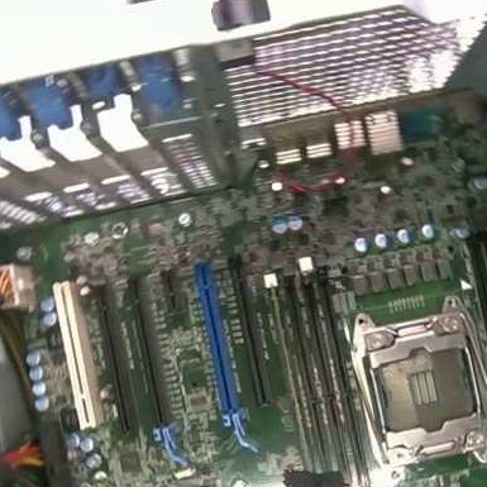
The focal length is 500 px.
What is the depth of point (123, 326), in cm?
30.3
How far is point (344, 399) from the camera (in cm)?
29.5
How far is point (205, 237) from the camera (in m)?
0.305
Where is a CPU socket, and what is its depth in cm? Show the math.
Position in the image: (431, 404)
Opposite edges: (414, 320), (441, 455)
Span in the image = sqrt((441 - 414)^2 + (455 - 320)^2) = 138 px
Real span ≈ 8.2 cm
Distance from the camera = focal length * real span / span in the image = 500 * 8.2 / 138 = 29.7 cm
